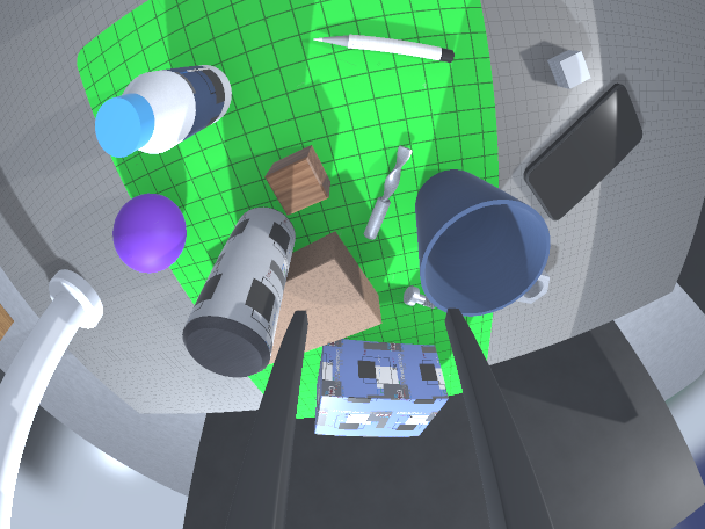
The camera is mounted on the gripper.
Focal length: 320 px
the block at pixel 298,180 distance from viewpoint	8.2 inches
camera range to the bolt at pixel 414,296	11.7 inches
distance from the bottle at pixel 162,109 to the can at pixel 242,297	4.3 inches
